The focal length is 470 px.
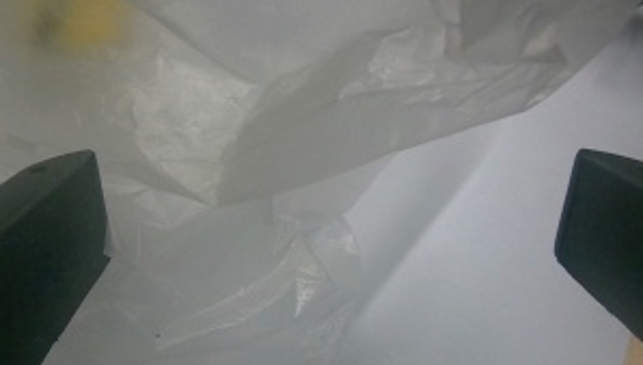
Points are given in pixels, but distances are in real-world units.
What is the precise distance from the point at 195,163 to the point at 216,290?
0.190 feet

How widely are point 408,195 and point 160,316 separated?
0.370 ft

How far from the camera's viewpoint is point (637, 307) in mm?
77

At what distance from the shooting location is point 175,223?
0.164 meters

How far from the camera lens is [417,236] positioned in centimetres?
18.9

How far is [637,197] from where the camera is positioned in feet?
0.251

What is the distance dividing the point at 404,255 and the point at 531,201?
0.080 metres

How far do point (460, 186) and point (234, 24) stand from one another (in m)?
0.149

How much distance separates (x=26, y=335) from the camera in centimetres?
6.4

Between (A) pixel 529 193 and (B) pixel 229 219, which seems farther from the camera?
(A) pixel 529 193

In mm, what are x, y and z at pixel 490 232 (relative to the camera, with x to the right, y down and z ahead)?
(72, 21, 202)

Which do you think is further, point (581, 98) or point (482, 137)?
point (581, 98)

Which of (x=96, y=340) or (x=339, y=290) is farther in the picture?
(x=339, y=290)

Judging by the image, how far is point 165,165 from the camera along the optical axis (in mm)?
182

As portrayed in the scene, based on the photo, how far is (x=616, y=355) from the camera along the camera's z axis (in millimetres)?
175

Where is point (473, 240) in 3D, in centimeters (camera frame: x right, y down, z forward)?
(6.2, 2.4, 19.6)

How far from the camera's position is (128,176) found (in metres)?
0.175
